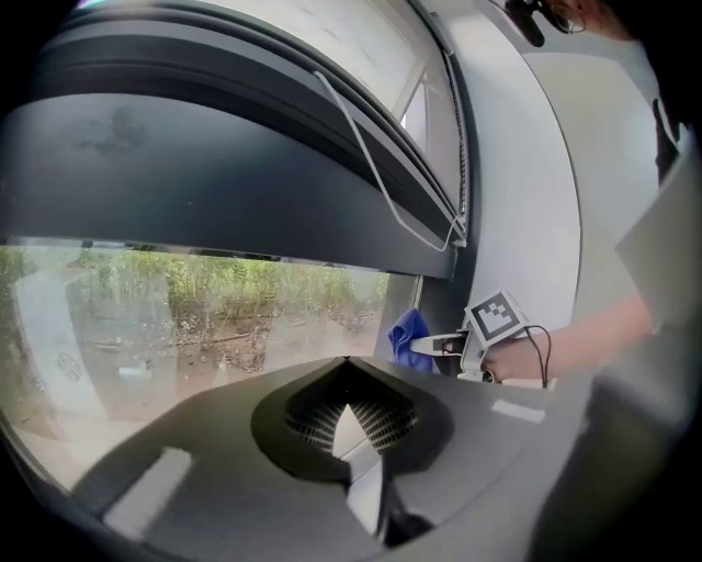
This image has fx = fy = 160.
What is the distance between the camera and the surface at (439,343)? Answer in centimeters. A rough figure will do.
About 24 centimeters.
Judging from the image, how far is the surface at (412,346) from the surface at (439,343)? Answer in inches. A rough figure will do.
About 2 inches.
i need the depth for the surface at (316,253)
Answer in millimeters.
About 95 millimeters.
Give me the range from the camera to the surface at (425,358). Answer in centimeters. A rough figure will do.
About 28 centimeters.
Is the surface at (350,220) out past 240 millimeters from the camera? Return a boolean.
False
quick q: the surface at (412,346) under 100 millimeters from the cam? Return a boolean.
False
